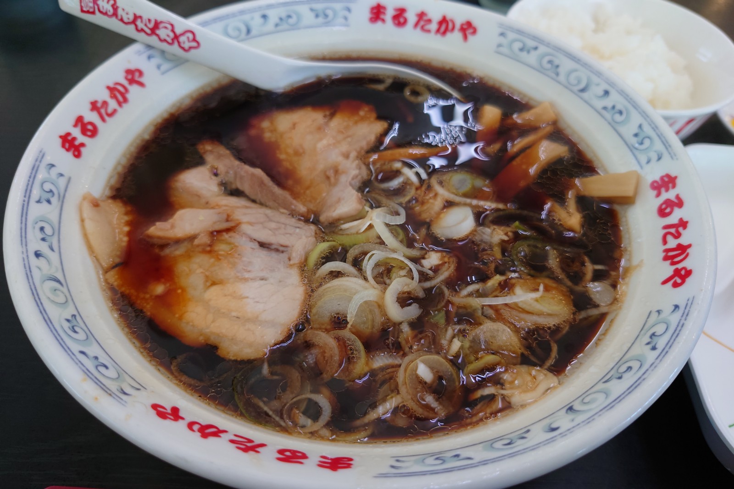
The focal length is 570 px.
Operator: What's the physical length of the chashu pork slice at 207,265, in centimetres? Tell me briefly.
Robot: I make the chashu pork slice at 207,265 about 7.6 centimetres.
